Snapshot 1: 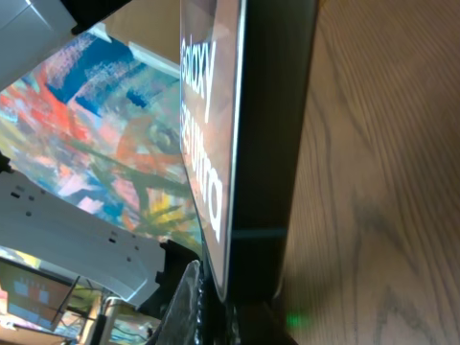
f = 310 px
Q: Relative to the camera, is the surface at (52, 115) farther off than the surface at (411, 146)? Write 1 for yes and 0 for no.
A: 1
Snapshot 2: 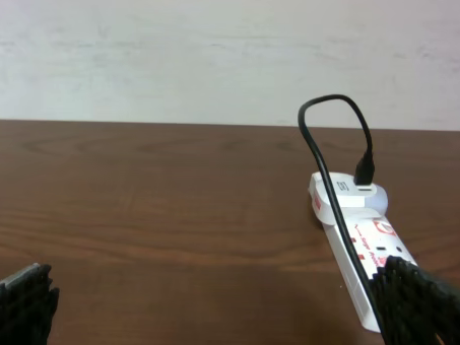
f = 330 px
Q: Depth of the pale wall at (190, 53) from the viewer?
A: I'd estimate 55.4 cm.
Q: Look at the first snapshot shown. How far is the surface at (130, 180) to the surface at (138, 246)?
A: ~84.0 cm
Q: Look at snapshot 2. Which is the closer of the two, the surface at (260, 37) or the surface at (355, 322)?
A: Pretty sure it's the surface at (355, 322).
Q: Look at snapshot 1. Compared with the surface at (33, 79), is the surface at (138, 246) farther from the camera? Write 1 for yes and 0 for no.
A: 0
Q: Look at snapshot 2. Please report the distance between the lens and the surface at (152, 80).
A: About 57.5 cm.
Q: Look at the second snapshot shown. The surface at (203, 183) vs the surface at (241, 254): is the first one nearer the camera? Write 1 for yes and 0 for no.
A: 0
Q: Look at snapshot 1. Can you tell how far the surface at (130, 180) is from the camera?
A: The surface at (130, 180) sits about 112.7 cm away.
